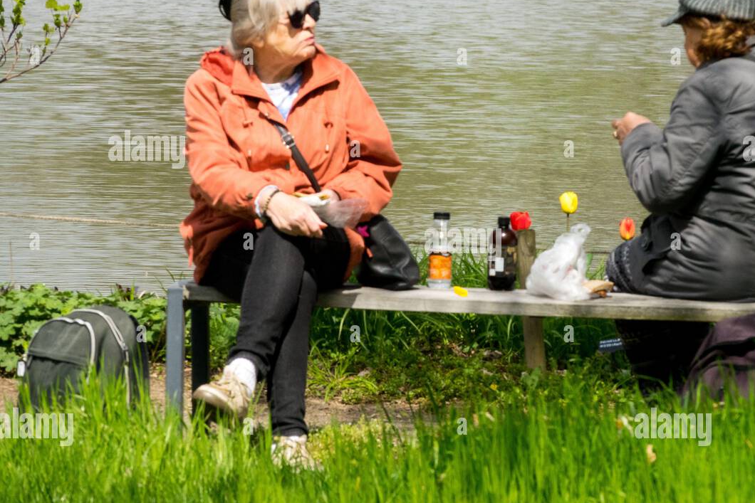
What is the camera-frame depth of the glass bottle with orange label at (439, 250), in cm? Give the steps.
Edges: (443, 211), (438, 288)
Actual size across the view ≈ 28.5 cm
Size in pixels = sqrt((443 - 438)^2 + (288 - 211)^2) = 77 px
Focal length ≈ 3030 px
Distance from the camera = focal length * actual size / size in pixels = 3030 * 28.5 / 77 = 1121.5 cm
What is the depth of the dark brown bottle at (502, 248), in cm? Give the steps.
Edges: (502, 216), (502, 290)
Actual size across the view ≈ 28.1 cm
Size in pixels = 290 - 216 = 74 px
Distance from the camera = focal length * actual size / size in pixels = 3030 * 28.1 / 74 = 1150.6 cm
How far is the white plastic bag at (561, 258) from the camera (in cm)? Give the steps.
Edges: (577, 223), (577, 301)
Actual size across the view ≈ 26.4 cm
Size in pixels = 301 - 223 = 78 px
Distance from the camera = focal length * actual size / size in pixels = 3030 * 26.4 / 78 = 1025.5 cm
